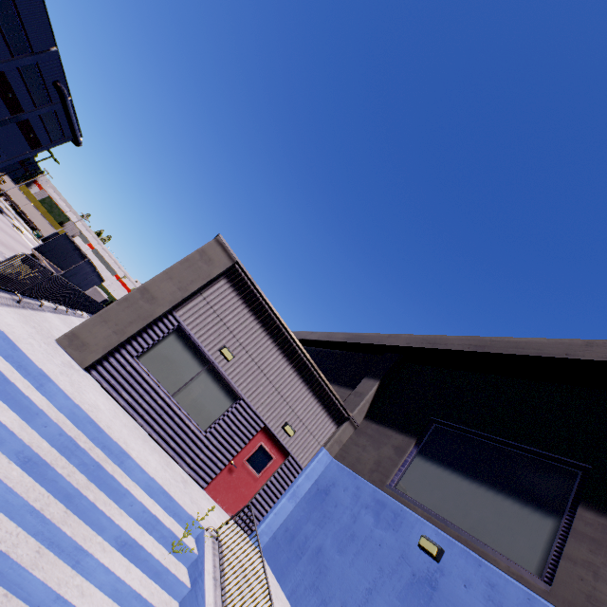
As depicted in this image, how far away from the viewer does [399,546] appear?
725cm

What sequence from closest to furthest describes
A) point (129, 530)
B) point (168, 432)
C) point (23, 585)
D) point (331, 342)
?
point (23, 585), point (129, 530), point (168, 432), point (331, 342)

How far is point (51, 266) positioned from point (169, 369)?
25928 mm

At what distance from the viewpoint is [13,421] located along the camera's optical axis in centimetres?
452

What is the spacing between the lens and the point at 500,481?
23.9 ft

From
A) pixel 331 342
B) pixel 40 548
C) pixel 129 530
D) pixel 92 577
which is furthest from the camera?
pixel 331 342

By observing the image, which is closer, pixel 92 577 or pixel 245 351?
pixel 92 577

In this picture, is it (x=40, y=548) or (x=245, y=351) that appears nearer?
(x=40, y=548)

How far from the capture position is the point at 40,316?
804 cm

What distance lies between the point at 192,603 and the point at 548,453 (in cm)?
796

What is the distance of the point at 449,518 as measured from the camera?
7266mm

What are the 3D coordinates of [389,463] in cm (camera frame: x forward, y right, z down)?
(935, 264, 492)

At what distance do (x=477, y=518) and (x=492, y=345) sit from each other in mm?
4842

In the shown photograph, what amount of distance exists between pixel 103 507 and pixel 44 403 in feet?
6.49

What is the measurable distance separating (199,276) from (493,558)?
378 inches

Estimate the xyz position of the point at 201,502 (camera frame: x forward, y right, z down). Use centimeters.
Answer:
(777, -261, 509)

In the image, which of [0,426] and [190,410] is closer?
[0,426]

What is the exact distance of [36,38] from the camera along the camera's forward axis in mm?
29922

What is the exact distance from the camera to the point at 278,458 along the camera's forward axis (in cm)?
1024

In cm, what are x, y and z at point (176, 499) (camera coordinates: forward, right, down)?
(623, -260, 402)

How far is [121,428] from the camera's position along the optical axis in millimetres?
6703

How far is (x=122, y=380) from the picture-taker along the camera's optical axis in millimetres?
8156

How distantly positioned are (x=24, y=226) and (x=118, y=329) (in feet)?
234
